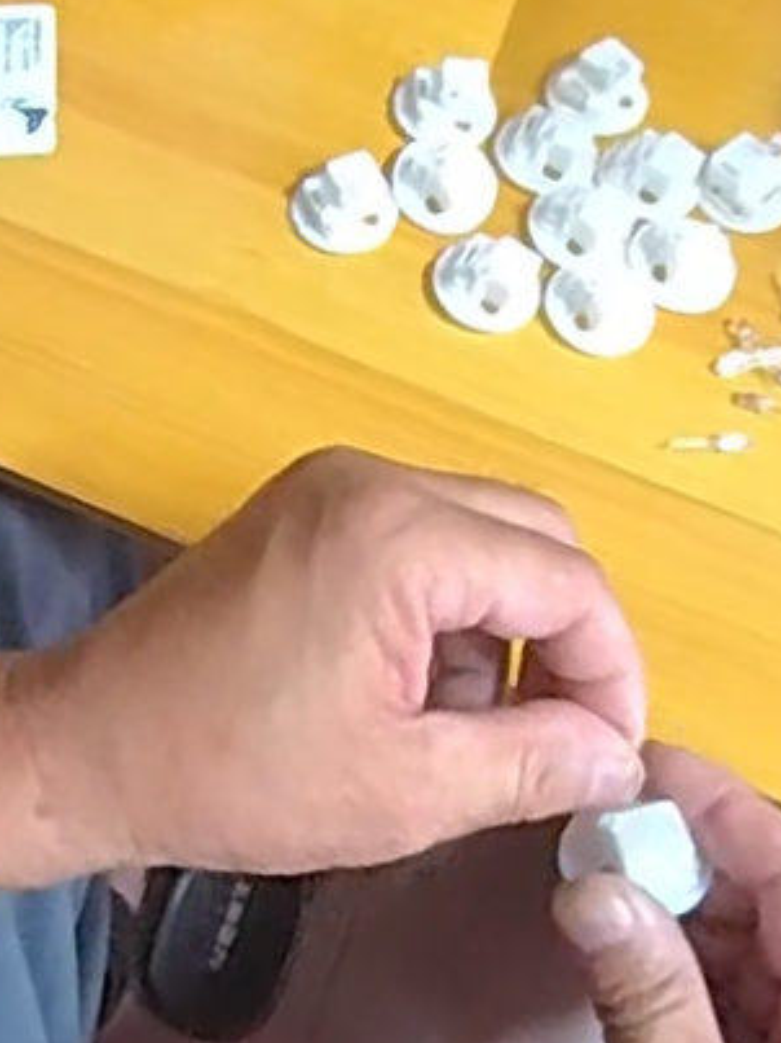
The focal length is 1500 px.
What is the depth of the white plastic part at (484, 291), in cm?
46.3
